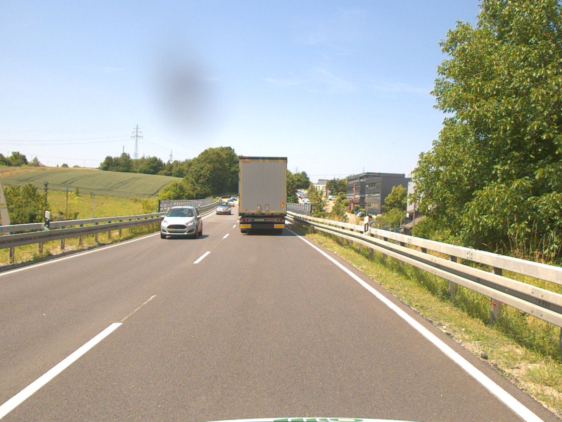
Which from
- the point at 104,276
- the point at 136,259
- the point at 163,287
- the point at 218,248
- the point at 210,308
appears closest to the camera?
the point at 210,308

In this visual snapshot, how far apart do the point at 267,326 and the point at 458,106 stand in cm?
1479

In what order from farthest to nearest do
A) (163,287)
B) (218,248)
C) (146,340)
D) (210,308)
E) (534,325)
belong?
(218,248)
(163,287)
(210,308)
(534,325)
(146,340)

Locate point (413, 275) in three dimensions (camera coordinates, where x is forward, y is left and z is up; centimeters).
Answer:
(1213, -284, -131)

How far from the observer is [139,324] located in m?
7.40

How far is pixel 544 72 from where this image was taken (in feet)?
51.0

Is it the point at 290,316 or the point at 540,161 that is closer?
the point at 290,316

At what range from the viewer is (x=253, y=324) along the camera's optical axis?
7.53 meters

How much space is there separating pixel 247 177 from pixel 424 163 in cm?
939

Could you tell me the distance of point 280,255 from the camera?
59.7ft

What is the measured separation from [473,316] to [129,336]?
16.6ft

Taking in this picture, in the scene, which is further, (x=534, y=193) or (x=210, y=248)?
(x=210, y=248)

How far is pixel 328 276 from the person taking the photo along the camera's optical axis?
41.9 feet

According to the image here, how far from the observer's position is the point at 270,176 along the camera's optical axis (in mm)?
29314

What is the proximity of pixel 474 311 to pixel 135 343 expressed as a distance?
521cm

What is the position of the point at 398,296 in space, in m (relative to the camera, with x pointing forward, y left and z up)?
(9.93, -2.05, -1.42)

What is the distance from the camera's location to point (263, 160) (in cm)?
2919

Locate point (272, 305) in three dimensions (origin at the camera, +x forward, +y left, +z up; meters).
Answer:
(8.92, 0.13, -1.42)

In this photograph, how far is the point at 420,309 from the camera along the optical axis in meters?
8.83

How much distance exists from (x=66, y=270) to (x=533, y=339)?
10.6m

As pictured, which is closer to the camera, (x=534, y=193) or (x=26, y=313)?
(x=26, y=313)

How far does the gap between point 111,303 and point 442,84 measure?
63.7ft

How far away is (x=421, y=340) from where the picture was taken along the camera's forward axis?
21.7 feet
